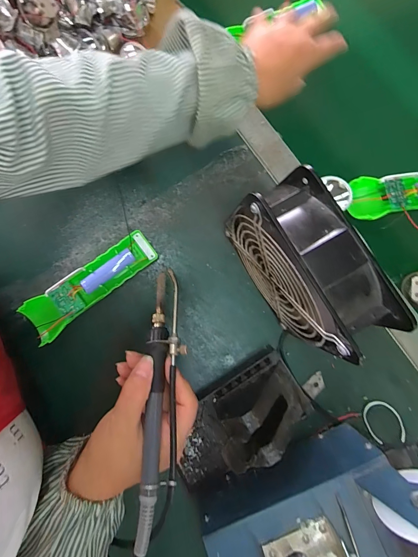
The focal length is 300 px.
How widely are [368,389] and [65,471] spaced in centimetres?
32.6

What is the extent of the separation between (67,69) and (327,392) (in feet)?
1.372

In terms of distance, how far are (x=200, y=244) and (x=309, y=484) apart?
0.250 meters

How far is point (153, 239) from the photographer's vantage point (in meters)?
0.360

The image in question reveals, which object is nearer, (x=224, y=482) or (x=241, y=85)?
(x=241, y=85)

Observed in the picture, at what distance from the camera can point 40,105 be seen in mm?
201

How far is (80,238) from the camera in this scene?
35.0 centimetres

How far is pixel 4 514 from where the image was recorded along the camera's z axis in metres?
0.235

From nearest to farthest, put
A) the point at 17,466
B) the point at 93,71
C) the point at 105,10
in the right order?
the point at 93,71, the point at 17,466, the point at 105,10

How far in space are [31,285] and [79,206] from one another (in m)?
0.112

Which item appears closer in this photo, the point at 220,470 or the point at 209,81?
the point at 209,81

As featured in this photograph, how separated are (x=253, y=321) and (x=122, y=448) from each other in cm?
19.1

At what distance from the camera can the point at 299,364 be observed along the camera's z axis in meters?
0.380

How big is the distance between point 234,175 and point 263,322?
0.184 meters

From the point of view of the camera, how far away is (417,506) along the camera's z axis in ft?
0.892

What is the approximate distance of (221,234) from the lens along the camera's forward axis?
36.7 cm

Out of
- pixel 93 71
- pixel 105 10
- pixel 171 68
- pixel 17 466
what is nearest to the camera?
pixel 93 71

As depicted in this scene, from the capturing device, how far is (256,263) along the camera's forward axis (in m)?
0.311

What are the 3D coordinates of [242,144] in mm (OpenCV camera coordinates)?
(42, -182, 371)

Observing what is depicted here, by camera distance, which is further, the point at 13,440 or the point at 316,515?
the point at 316,515

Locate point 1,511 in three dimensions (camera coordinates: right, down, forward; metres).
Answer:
(-0.152, 0.163, 0.233)

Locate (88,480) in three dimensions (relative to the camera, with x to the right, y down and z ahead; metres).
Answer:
(-0.099, 0.155, 0.260)

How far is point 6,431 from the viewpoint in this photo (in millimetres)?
255
